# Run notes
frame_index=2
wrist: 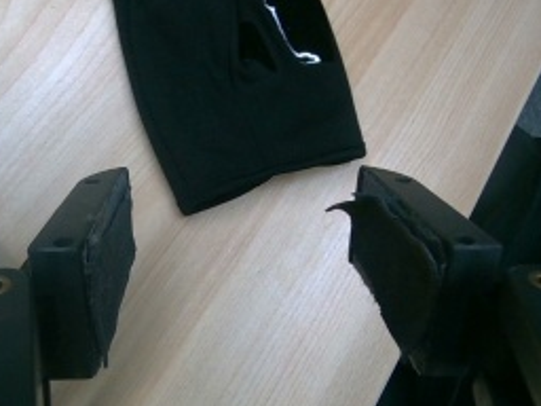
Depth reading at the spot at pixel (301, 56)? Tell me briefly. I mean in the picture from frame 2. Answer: That's 22.1 cm.
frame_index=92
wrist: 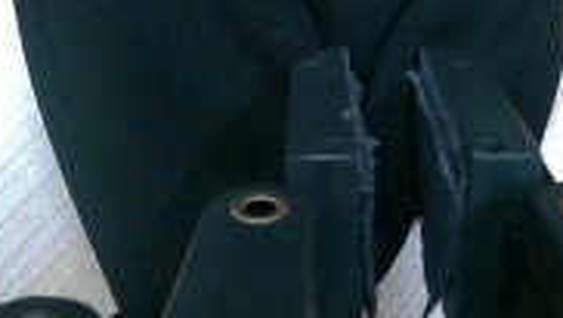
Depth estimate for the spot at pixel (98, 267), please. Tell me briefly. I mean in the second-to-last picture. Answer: Roughly 7.8 cm.
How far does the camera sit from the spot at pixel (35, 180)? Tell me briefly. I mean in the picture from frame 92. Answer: Close to 10.9 cm.
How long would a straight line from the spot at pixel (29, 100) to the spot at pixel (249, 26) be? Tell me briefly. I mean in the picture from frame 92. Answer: About 3.7 cm.
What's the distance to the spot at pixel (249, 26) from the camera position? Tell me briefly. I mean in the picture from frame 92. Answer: Depth: 10.3 cm.
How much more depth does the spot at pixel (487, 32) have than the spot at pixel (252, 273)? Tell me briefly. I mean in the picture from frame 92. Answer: Roughly 3.9 cm.
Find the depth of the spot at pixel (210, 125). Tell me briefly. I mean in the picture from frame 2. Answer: About 19.9 cm.
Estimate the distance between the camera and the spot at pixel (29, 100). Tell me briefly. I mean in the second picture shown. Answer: I'd estimate 10.8 cm.
